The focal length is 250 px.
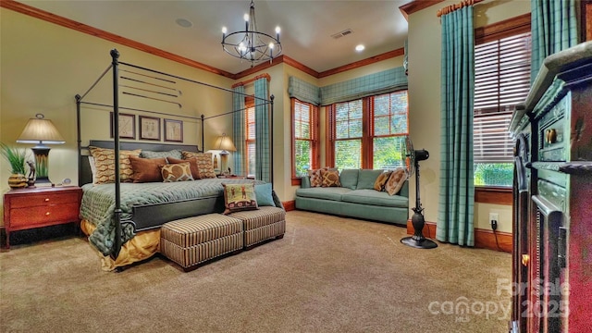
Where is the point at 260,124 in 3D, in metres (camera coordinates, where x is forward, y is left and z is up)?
(4.95, 0.70, 0.83)

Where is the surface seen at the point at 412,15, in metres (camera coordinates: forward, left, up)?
(3.19, -1.47, 1.91)

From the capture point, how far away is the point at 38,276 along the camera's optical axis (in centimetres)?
212

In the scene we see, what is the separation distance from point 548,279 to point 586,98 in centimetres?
38

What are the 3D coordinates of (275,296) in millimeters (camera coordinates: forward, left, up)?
(1812, 150, -934)

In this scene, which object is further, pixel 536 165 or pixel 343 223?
pixel 343 223

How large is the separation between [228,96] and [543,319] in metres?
5.65

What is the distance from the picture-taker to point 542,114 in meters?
0.68

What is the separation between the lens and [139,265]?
7.73 feet

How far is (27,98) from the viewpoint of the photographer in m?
3.19

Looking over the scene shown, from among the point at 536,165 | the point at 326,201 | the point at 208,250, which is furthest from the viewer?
the point at 326,201

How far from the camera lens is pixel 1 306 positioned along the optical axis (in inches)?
66.2

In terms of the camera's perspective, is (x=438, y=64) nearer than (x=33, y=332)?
No

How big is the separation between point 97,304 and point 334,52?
14.8 ft

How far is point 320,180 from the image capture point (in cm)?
499

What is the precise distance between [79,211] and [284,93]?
3.52 m

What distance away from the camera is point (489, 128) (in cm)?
280

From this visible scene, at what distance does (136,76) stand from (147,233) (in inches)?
120

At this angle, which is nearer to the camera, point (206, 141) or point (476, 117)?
point (476, 117)

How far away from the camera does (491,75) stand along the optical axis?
2.76 meters

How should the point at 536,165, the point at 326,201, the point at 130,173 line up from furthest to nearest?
the point at 326,201
the point at 130,173
the point at 536,165

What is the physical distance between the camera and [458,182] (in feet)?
9.24

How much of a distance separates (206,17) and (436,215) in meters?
3.94
